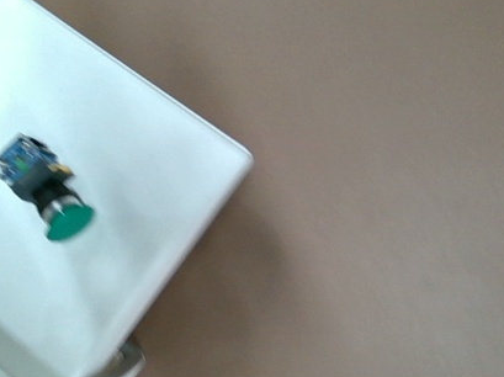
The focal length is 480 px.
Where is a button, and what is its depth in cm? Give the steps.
Pixel: (42, 191)
Edge pixels: (11, 143), (80, 231)
Span in pixels = √((80 − 11)² + (231 − 143)²) = 112 px
Real span ≈ 8.3 cm
Depth = focal length × real span / span in pixels = 480 × 8.3 / 112 = 35.6 cm
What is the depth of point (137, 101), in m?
0.36
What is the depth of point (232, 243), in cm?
41.8
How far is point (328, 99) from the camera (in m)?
0.40
